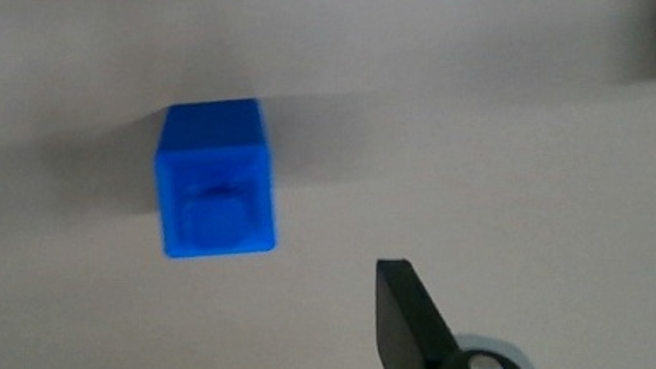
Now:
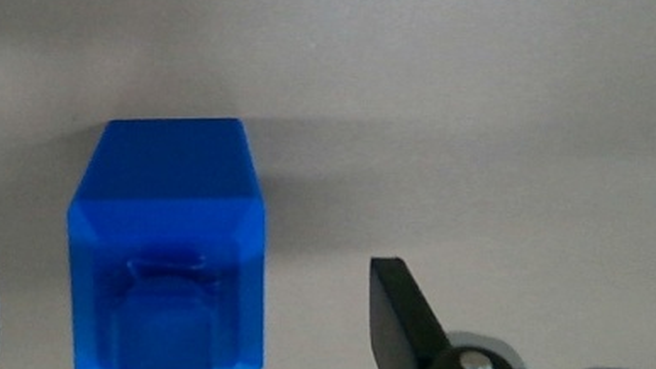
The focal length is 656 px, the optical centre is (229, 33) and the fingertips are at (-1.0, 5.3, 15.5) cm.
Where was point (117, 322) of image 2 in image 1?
[189, 218]
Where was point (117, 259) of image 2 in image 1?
[185, 184]
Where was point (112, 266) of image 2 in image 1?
[183, 188]
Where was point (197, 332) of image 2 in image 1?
[233, 218]
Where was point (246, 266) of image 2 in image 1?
[260, 183]
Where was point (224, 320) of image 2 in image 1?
[249, 212]
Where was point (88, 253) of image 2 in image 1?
[169, 182]
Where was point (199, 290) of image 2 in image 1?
[233, 196]
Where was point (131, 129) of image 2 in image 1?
[185, 110]
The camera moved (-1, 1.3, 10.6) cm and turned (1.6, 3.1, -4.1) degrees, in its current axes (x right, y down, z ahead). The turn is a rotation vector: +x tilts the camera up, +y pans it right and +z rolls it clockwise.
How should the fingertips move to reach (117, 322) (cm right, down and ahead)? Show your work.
Match in image 1: (189, 218)
Lens distortion: small
Corrected for the turn = (189, 218) rotated by (-1.6, -3.1, 4.1) degrees = (139, 234)
Parallax in y = 234 − 322 = -88 px
Pixels from centre = 234 − 33 = 201 px
Depth = (focal length × move down − pixels from centre × move ahead) / parallax = (656 × 1.3 − 201 × 10.6) / (-88) = (852.8 − 2130.6) / (-88) = -1277.8 / (-88) = 14.5 cm
Right of the camera = (x − centre x) × depth / focal length = (117 − 229) × 14.5 / 656 = -2.5 cm
Down from the camera = (y − centre y) × depth / focal length = (322 − 33) × 14.5 / 656 = 6.4 cm
From the fingertips = (right, down, depth) − fingertips = (-2.5, 6.4, 14.5) − (-1.0, 5.3, 15.5) = (-1.5, 1.1, -1.0) cm
Is that point where the fingertips would close? yes
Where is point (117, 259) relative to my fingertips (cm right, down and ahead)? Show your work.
Match in image 1: (185, 184)
Lens distortion: small
Corrected for the turn = (185, 184) rotated by (-1.6, -3.1, 4.1) degrees = (137, 199)
Parallax in y = 199 − 259 = -60 px
Pixels from centre = 199 − 33 = 166 px
Depth = (focal length × move down − pixels from centre × move ahead) / parallax = (656 × 1.3 − 166 × 10.6) / (-60) = (852.8 − 1759.6) / (-60) = -906.8 / (-60) = 15.1 cm
Right of the camera = (x − centre x) × depth / focal length = (117 − 229) × 15.1 / 656 = -2.6 cm
Down from the camera = (y − centre y) × depth / focal length = (259 − 33) × 15.1 / 656 = 5.2 cm
From the fingertips = (right, down, depth) − fingertips = (-2.6, 5.2, 15.1) − (-1.0, 5.3, 15.5) = (-1.6, -0.1, -0.4) cm
Is that point where the fingertips would close? yes
